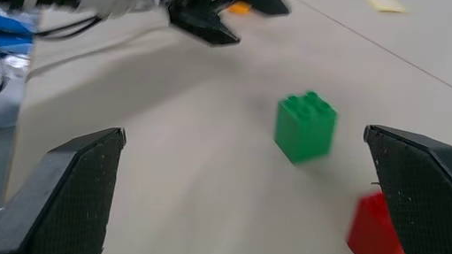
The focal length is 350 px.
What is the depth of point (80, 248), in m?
0.070
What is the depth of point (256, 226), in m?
0.209
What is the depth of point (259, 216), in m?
0.215
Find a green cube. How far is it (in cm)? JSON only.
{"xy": [307, 119], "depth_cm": 23.3}
